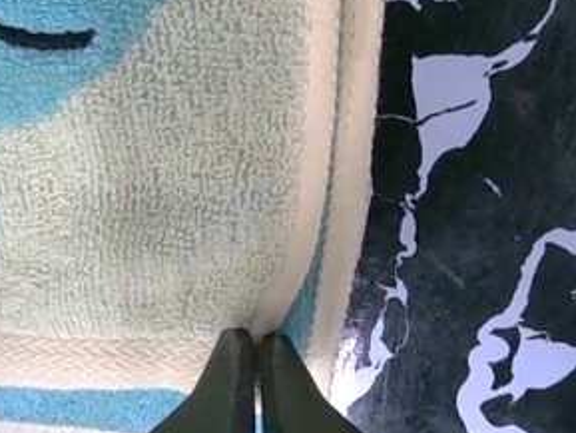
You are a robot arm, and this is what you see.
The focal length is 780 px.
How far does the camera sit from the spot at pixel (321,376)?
6.4in

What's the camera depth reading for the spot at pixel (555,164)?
5.4in

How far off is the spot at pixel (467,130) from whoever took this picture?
5.3in

